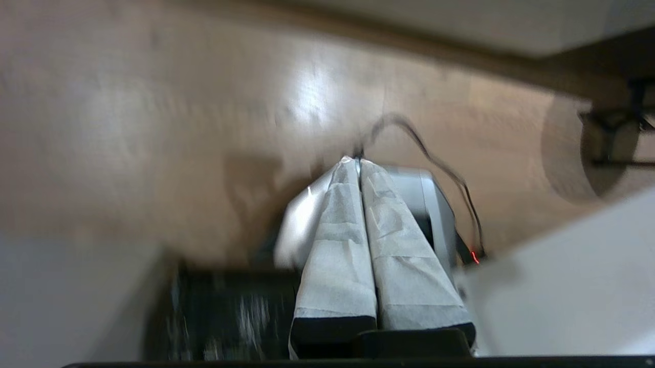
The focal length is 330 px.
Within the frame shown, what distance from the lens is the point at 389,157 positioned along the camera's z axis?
1.057 meters

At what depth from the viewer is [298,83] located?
94.8 cm

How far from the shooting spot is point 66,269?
2.200 ft

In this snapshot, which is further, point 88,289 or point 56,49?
point 56,49

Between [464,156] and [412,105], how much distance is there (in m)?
0.262

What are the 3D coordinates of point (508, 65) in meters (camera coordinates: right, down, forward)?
(0.622, -0.426, 1.135)

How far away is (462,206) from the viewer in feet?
3.792

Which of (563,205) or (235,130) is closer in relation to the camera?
(235,130)

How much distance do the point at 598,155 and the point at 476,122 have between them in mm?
607

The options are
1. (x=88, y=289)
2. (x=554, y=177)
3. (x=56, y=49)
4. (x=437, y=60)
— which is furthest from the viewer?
(x=554, y=177)

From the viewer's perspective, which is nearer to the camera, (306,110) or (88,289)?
(88,289)

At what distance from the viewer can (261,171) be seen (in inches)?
37.48

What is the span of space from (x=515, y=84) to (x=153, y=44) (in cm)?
113.6

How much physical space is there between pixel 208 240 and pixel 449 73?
90.3cm

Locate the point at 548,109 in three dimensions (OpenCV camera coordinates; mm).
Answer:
(808, -293, 1207)

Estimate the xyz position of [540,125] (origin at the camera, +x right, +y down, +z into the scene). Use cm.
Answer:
(77.5, -23.1, 120.6)

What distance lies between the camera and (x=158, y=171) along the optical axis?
87.6 centimetres

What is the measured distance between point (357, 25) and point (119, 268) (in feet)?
2.874

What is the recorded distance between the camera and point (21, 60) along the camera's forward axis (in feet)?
2.510

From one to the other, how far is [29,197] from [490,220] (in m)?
1.370

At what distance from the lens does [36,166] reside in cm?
79.8

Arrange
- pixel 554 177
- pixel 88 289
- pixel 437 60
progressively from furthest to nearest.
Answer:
pixel 554 177 → pixel 437 60 → pixel 88 289

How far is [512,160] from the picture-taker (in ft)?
3.910
